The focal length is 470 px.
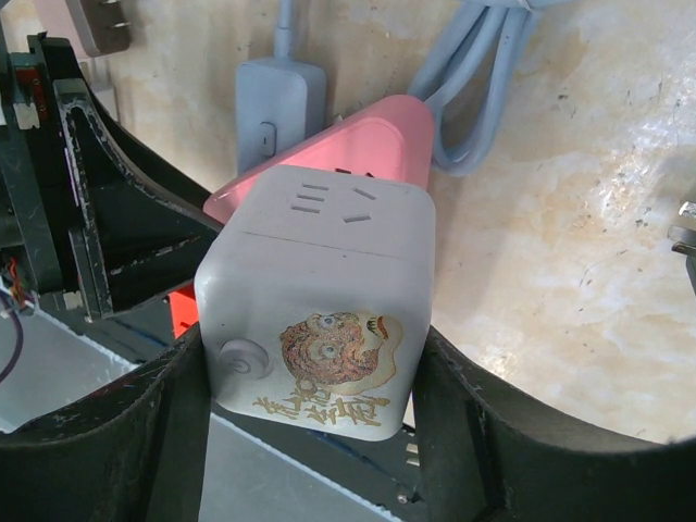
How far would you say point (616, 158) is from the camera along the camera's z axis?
224mm

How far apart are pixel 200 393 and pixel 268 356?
1.8cm

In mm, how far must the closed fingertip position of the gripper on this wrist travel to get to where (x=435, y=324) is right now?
180

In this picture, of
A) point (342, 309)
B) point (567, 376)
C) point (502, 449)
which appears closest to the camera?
point (502, 449)

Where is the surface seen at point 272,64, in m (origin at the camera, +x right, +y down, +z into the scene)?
(-0.039, -0.101, 0.241)

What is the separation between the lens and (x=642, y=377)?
0.276 m

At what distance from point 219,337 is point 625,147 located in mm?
204

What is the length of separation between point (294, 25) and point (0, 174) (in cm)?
15.7

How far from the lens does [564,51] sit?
0.691 ft

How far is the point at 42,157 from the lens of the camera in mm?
171

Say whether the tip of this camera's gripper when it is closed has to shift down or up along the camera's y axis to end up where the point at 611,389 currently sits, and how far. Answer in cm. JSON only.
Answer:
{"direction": "down", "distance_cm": 5.7}

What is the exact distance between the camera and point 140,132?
0.327 metres

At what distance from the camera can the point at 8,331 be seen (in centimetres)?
56.4

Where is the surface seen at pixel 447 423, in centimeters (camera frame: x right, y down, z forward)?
(2.0, 3.3, 9.6)

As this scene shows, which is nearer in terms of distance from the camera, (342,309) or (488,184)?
(342,309)

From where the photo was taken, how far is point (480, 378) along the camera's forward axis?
99 mm

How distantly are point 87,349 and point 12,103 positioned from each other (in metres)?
0.421

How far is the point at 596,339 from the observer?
0.275m

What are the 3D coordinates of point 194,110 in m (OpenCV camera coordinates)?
(-0.100, -0.097, 0.301)

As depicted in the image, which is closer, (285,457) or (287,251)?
(287,251)

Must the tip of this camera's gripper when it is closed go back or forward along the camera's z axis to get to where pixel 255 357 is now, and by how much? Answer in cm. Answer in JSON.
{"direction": "back", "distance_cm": 3.5}

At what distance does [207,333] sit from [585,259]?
0.214m

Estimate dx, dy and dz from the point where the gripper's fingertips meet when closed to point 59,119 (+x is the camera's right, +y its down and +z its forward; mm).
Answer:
(-96, -73, 18)

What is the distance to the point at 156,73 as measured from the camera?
0.297 meters

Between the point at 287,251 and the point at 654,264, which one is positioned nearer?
the point at 287,251

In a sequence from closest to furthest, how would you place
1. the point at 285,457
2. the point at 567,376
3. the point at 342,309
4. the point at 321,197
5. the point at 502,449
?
the point at 502,449 → the point at 342,309 → the point at 321,197 → the point at 567,376 → the point at 285,457

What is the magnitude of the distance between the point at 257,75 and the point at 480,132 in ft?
0.389
